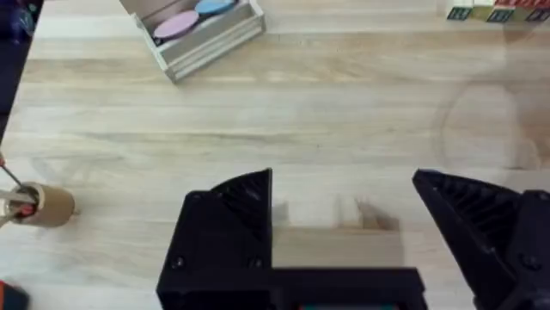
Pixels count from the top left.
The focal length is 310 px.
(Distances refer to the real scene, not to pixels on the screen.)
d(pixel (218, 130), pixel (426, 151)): 0.315 m
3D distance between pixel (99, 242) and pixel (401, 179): 0.450 m
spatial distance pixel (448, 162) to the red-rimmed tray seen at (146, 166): No red-rimmed tray visible
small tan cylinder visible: Yes
